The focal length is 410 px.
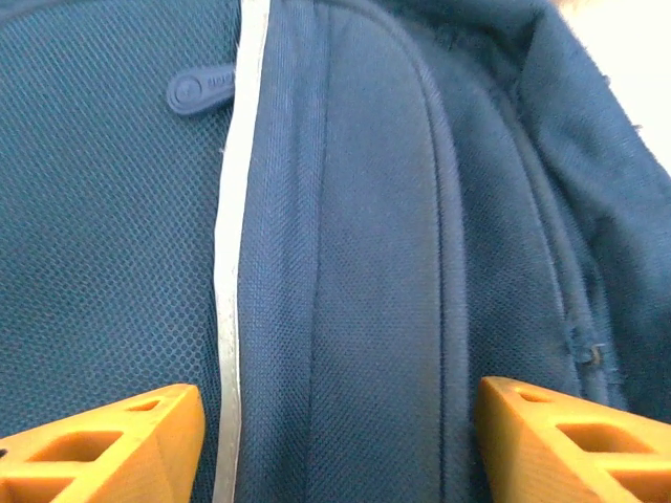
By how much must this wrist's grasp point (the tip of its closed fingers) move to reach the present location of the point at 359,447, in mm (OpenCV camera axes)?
(4, 10, 1)

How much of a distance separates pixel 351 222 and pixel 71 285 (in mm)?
71

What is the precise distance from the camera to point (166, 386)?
0.09 meters

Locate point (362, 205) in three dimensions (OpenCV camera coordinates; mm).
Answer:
(8, -12, 108)

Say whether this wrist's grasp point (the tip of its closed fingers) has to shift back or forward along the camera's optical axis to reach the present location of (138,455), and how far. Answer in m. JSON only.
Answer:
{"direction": "back", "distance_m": 0.028}

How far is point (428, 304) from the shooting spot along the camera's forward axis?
0.311ft

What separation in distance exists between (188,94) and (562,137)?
0.10m

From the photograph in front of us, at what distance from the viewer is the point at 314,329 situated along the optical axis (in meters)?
0.10

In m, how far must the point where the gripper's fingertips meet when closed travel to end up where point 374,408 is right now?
0.008

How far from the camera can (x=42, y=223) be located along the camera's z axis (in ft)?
0.34

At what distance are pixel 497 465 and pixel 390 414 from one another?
0.077ft

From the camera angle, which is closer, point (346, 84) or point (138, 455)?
point (138, 455)

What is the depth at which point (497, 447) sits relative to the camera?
80 mm

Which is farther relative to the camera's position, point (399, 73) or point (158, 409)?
point (399, 73)

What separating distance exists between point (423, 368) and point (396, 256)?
0.089 feet

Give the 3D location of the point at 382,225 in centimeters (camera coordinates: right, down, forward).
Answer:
(1.3, -0.7, 10.5)

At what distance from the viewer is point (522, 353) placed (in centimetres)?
9.6

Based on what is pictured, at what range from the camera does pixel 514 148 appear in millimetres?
111

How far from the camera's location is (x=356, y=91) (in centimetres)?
11.4

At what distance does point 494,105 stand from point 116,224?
0.11 m

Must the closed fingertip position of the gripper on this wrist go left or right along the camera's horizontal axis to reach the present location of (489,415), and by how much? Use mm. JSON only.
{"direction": "right", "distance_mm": 30}

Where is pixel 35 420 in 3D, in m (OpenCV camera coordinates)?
(-0.069, 0.039, 0.094)

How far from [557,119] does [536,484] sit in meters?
0.09

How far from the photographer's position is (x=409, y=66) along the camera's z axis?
11.0cm
